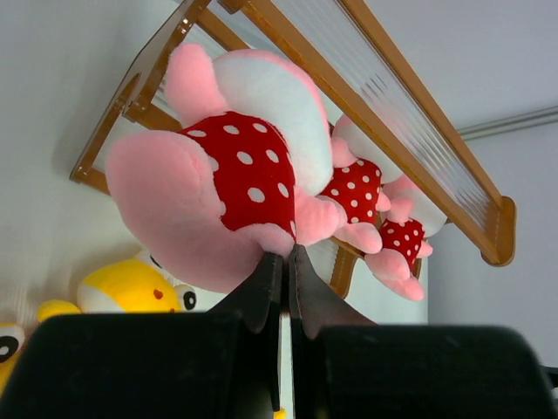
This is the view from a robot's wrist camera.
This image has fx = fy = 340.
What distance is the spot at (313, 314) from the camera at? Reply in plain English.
In this image, the depth of the spot at (313, 314) is roughly 7.5 cm.
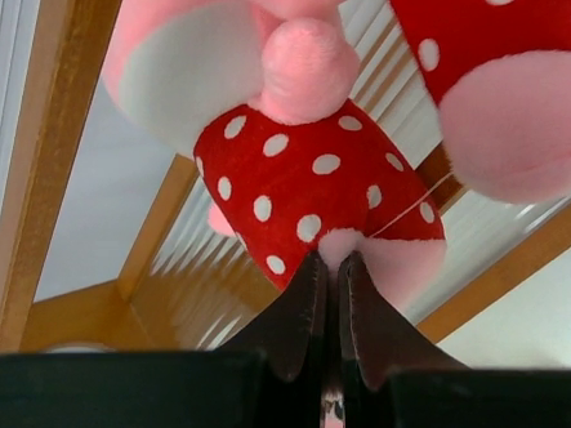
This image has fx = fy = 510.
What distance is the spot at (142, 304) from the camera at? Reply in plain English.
In this image, the depth of the spot at (142, 304) is roughly 42.1 cm.
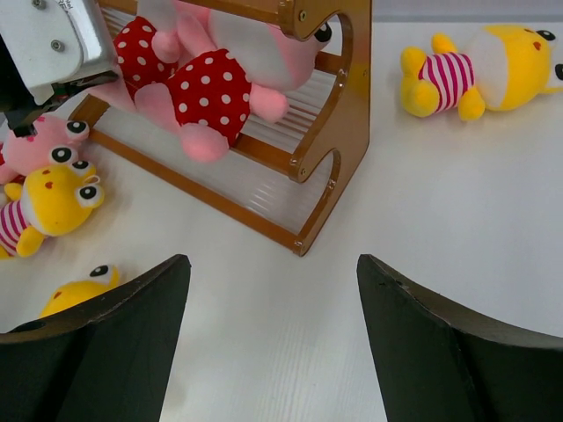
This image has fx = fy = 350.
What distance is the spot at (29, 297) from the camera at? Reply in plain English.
In this image, the depth of the spot at (29, 297) is roughly 52.2 cm.
